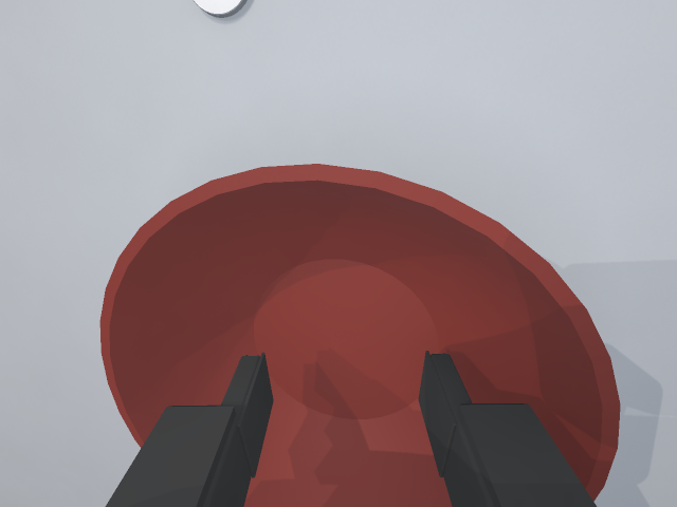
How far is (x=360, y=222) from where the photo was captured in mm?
73

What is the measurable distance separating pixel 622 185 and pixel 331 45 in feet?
0.29

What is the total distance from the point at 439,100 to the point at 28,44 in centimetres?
13.8

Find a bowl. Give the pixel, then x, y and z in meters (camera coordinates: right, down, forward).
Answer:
[350, 329], at (0.004, 0.027, 0.100)

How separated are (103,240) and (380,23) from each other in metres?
0.13

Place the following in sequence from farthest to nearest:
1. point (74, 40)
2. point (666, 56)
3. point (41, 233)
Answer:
point (41, 233)
point (74, 40)
point (666, 56)

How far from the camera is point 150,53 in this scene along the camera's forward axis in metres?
0.09

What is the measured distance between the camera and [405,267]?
8.4 centimetres

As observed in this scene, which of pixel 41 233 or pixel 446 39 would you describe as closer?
pixel 446 39

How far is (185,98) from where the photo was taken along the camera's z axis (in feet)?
0.29

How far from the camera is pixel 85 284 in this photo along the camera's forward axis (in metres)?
0.12

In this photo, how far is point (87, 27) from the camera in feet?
0.29

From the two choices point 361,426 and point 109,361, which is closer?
point 109,361

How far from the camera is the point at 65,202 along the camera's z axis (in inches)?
4.42

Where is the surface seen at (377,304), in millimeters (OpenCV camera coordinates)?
(13, 18, 95)

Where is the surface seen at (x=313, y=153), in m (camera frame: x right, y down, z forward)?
(-0.008, -0.032, 0.087)

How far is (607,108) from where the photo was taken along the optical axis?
0.228 ft
